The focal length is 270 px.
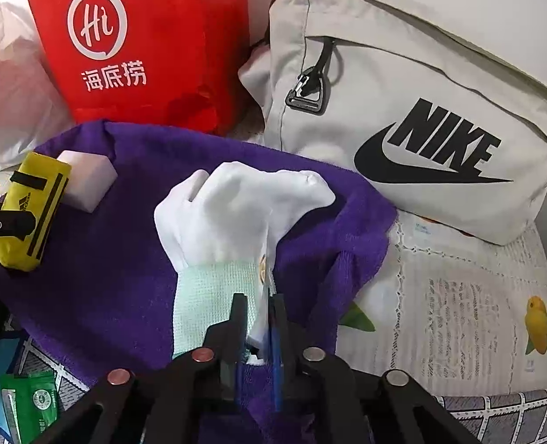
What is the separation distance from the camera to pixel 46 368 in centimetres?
12.7

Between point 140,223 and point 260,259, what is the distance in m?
0.11

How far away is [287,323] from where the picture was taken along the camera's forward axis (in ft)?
0.32

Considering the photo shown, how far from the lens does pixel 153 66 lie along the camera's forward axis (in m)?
0.20

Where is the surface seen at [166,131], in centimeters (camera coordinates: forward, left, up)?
(23.8, 10.3, 8.9)

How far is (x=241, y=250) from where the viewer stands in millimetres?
163

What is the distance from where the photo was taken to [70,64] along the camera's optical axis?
20.4 centimetres

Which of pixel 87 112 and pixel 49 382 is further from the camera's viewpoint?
pixel 87 112

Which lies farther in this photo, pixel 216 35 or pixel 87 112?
pixel 87 112

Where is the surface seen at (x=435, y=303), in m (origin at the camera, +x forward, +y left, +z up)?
(0.175, -0.125, -0.060)

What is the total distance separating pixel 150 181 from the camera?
0.23 meters

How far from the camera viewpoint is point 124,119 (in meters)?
0.26

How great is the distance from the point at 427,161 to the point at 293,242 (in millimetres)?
120

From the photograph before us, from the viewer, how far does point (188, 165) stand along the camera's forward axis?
240mm

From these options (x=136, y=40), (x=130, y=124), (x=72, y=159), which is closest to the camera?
(x=136, y=40)

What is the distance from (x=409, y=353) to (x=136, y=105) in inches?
13.02

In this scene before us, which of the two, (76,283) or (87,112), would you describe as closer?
(76,283)

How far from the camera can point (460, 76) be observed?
149 millimetres

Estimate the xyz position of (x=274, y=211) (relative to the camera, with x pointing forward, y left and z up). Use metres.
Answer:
(0.172, -0.001, 0.007)

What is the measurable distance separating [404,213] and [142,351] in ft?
0.77

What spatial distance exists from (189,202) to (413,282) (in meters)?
0.17

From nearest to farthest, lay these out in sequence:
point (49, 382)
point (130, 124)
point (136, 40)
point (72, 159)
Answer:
point (49, 382) < point (136, 40) < point (72, 159) < point (130, 124)

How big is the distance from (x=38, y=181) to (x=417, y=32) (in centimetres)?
33.7
